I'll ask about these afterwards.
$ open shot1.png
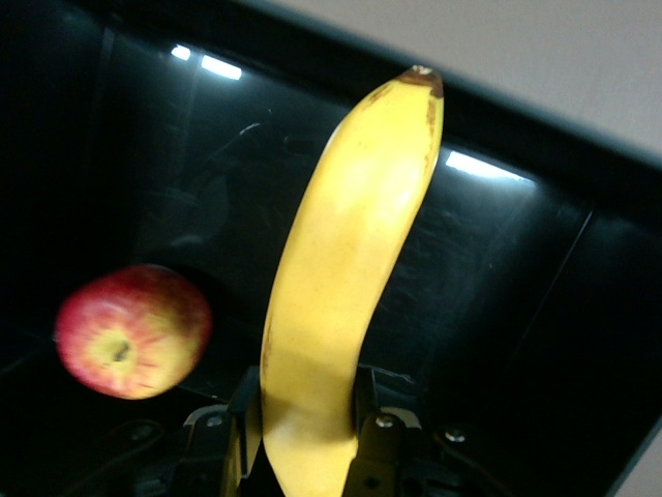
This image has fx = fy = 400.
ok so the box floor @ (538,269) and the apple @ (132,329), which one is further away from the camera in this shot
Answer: Ranking the box floor @ (538,269) and the apple @ (132,329) by depth, the farther comes out as the box floor.
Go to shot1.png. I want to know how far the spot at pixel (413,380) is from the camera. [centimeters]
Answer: The spot at pixel (413,380) sits 27.6cm from the camera.
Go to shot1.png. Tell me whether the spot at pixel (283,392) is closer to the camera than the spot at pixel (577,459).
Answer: yes
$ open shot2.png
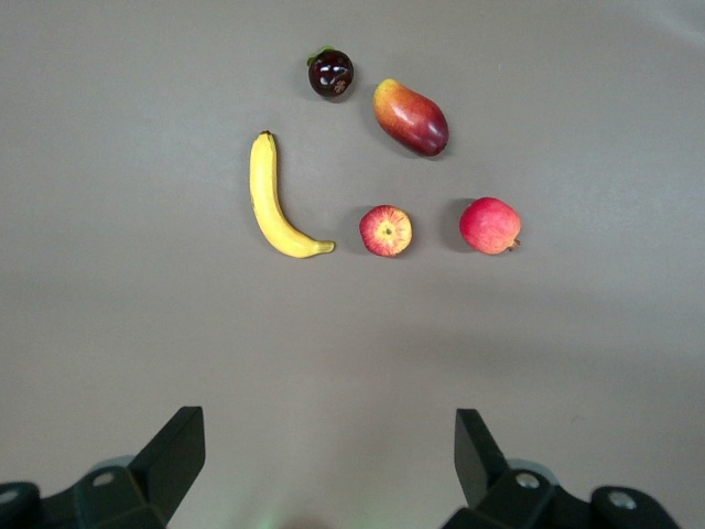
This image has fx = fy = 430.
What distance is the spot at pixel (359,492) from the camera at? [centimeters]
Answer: In this image, the depth of the spot at pixel (359,492) is roughly 69.3cm.
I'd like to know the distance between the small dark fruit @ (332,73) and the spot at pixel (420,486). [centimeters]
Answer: Going straight from the small dark fruit @ (332,73) to the spot at pixel (420,486) covers 63.7cm.
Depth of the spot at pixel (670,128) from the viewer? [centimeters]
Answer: Along the camera's viewing axis, the spot at pixel (670,128) is 59.7cm out.
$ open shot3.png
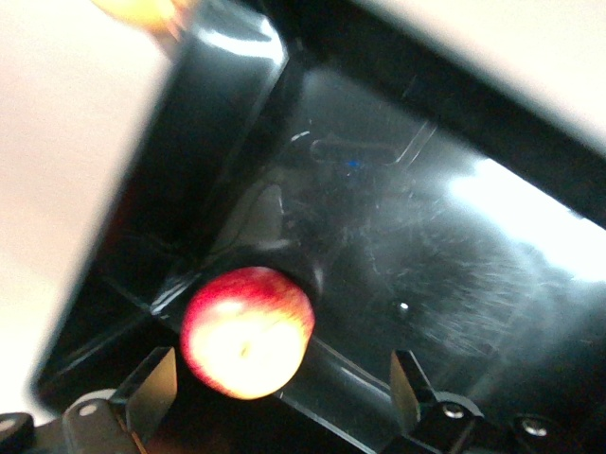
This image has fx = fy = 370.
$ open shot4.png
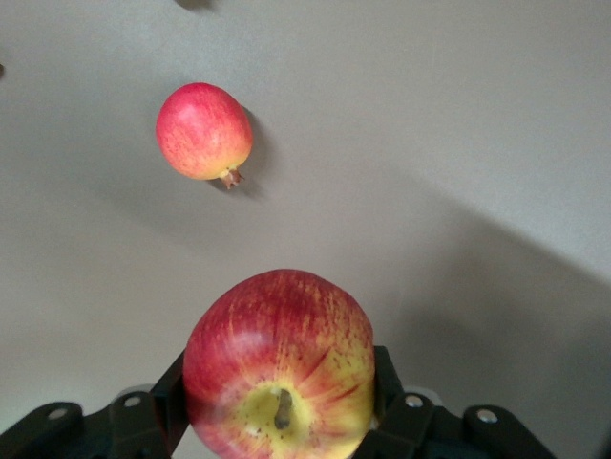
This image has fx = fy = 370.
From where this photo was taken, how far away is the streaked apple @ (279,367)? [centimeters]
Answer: The streaked apple @ (279,367) lies at roughly 12.0cm from the camera.
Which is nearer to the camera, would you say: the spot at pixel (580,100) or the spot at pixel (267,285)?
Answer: Comparing the spot at pixel (580,100) and the spot at pixel (267,285), the smaller distance from the camera belongs to the spot at pixel (267,285).
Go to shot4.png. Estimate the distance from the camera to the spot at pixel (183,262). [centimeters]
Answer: Looking through the camera, the spot at pixel (183,262) is about 37.5cm away.
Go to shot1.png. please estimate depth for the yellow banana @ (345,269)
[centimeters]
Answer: The distance between the lens and the yellow banana @ (345,269) is 11.8cm.
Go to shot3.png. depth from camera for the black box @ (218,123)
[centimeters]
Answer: Looking through the camera, the black box @ (218,123) is about 20.5cm away.
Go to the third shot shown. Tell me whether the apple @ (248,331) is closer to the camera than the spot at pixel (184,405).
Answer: yes
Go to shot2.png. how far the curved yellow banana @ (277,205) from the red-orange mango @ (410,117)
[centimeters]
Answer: The curved yellow banana @ (277,205) and the red-orange mango @ (410,117) sit about 21.8cm from each other.
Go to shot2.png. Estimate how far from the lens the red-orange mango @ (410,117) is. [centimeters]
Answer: Measured from the camera, the red-orange mango @ (410,117) is 55.9cm away.
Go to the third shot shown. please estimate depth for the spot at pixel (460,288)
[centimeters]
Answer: The camera sees the spot at pixel (460,288) at a depth of 24.4cm.
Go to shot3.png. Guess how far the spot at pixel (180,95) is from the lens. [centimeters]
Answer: The distance from the camera to the spot at pixel (180,95) comes out to 15.9cm.
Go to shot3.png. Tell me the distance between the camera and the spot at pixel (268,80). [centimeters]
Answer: The picture puts the spot at pixel (268,80) at a depth of 23.3cm.
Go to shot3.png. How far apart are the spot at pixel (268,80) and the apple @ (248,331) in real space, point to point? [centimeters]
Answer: As the crow flies, the spot at pixel (268,80) to the apple @ (248,331) is 15.4cm.
